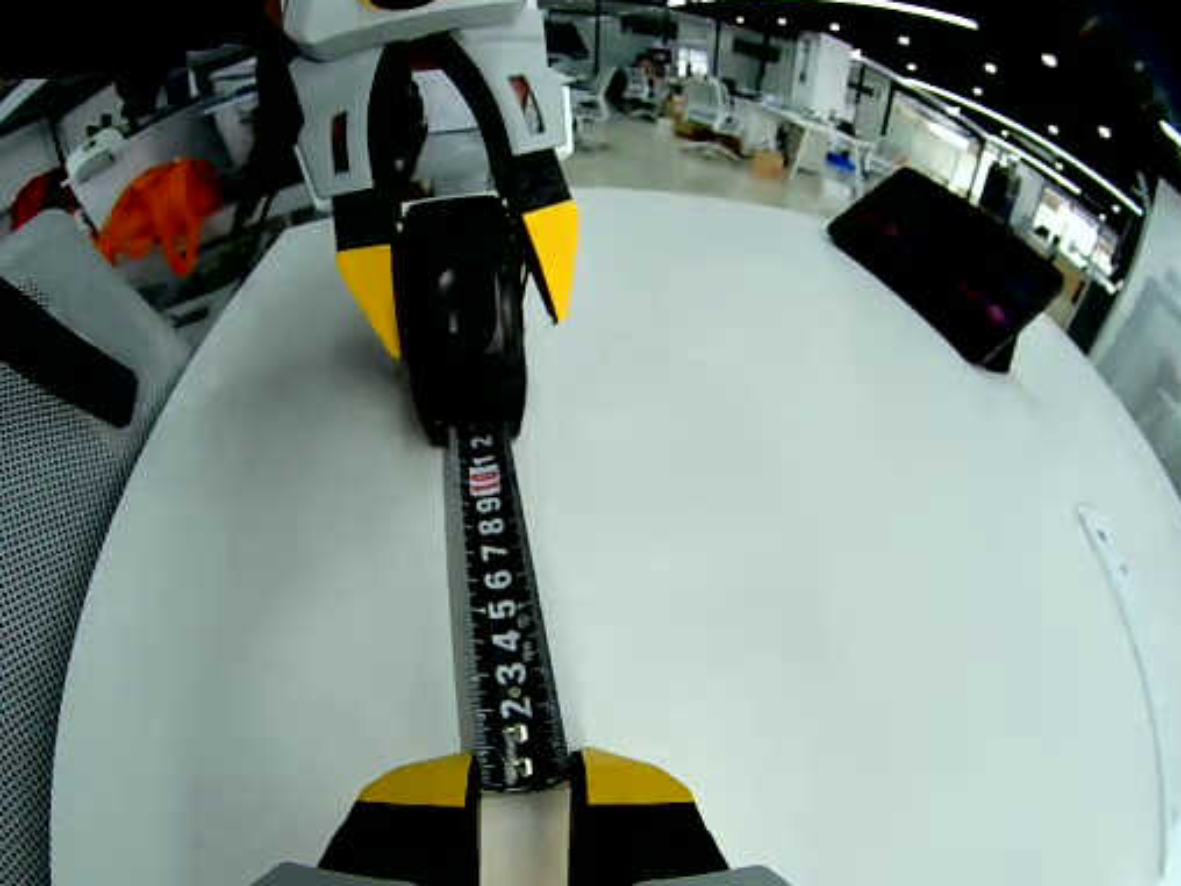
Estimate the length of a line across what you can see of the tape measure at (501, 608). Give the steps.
Real span ≈ 2.3 cm
Endpoints: (465, 615), (541, 601)
Span in pixels = √((541 − 465)² + (615 − 601)²) = 77 px
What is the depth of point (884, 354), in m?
0.251
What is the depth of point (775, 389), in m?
0.225
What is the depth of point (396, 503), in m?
0.186
